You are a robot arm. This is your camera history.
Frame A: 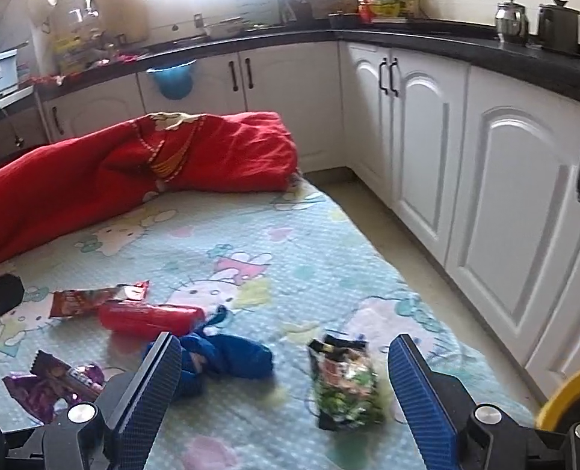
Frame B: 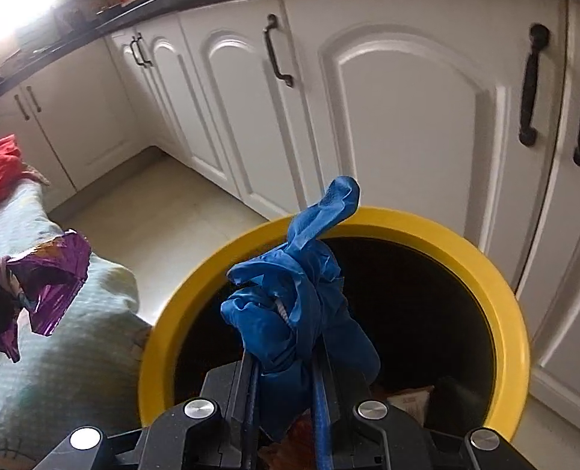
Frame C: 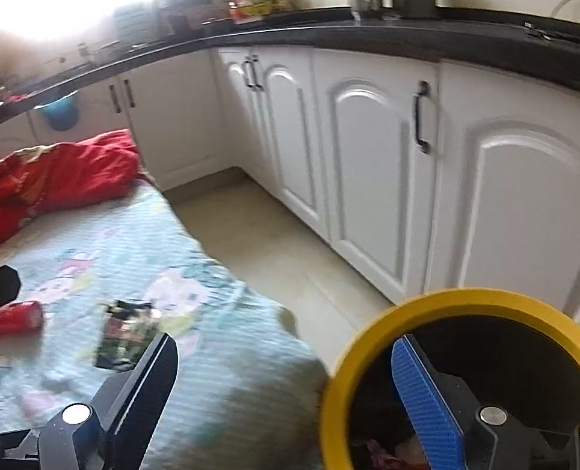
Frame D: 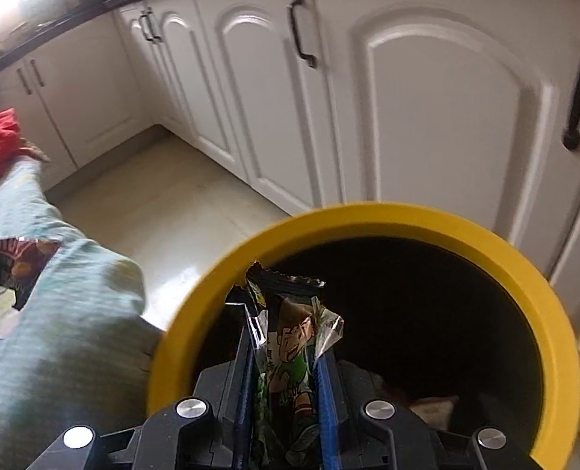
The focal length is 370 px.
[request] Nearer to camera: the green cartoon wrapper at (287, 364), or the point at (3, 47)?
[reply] The green cartoon wrapper at (287, 364)
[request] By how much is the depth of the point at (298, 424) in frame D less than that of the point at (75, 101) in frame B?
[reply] 1228 mm
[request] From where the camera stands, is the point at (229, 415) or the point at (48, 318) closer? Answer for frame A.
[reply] The point at (229, 415)
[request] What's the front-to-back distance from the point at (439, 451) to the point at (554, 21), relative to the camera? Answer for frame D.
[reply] 153 mm
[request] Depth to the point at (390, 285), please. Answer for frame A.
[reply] 318 mm
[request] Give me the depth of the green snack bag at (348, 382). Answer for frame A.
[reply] 231 mm
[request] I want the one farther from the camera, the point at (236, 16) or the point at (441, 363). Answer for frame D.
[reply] The point at (236, 16)
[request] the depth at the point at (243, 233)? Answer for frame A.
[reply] 414 mm
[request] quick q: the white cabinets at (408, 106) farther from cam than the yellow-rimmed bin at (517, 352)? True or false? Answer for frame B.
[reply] True
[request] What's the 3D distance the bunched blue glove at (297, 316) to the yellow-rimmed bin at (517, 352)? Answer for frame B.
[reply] 173 mm
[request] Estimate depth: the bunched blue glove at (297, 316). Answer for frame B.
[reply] 99 mm
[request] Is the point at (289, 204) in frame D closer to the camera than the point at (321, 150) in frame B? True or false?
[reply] False
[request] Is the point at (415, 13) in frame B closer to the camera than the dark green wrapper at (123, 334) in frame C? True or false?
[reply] False
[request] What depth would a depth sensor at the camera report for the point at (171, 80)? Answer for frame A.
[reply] 1242 mm
